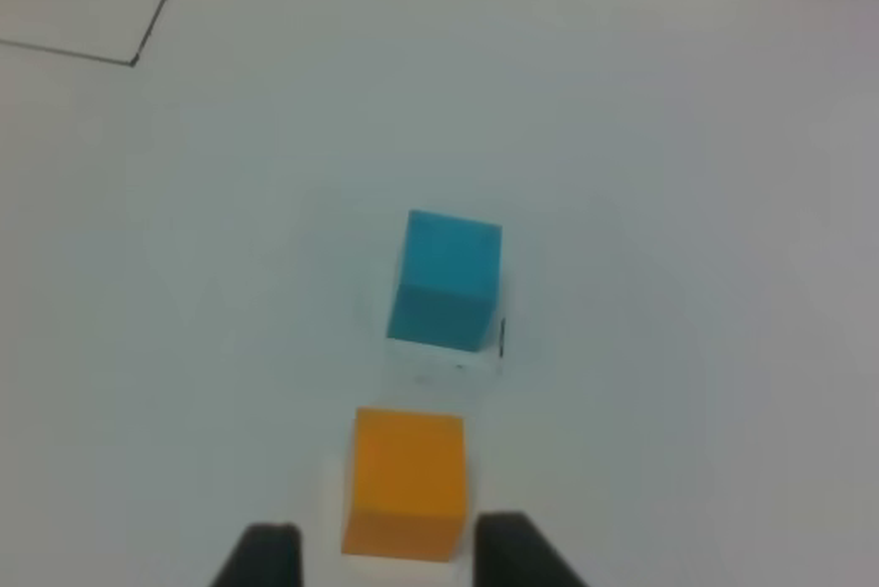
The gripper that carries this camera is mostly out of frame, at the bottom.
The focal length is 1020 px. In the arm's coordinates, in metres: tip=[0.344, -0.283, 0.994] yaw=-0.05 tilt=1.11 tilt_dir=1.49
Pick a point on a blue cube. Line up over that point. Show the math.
Blue cube: pixel (449, 281)
Where the gripper would land: below the image
Gap right in the image ≈ 0.061 m
Gap up in the image ≈ 0.221 m
Image right, in the arm's axes = (cos(yaw), sin(yaw)) = (cos(-0.05), sin(-0.05)) = (0.999, -0.050)
Image up, in the arm's axes = (-sin(yaw), cos(yaw)) = (0.050, 0.999)
Move = gap right × image right + gap up × image up = 0.061 × (0.999, -0.050) + 0.221 × (0.050, 0.999) = (0.072, 0.218) m
Target = tip + move = (0.344, -0.283) + (0.072, 0.218) = (0.416, -0.065) m
Length of the move = √(0.072² + 0.218²) = 0.230 m
Already lined up (within 0.02 m)? 0.230 ≥ 0.02, so no
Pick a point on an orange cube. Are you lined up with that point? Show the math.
Orange cube: pixel (405, 483)
Where the gripper would land: below the image
Gap right in the image ≈ 0.038 m
Gap up in the image ≈ 0.128 m
Image right, in the arm's axes = (cos(yaw), sin(yaw)) = (cos(-0.05), sin(-0.05)) = (0.999, -0.050)
Image up, in the arm's axes = (-sin(yaw), cos(yaw)) = (0.050, 0.999)
Move = gap right × image right + gap up × image up = 0.038 × (0.999, -0.050) + 0.128 × (0.050, 0.999) = (0.044, 0.126) m
Target = tip + move = (0.344, -0.283) + (0.044, 0.126) = (0.388, -0.157) m
Length of the move = √(0.044² + 0.126²) = 0.133 m
Lined up (within 0.02 m)? 0.133 ≥ 0.02, so no
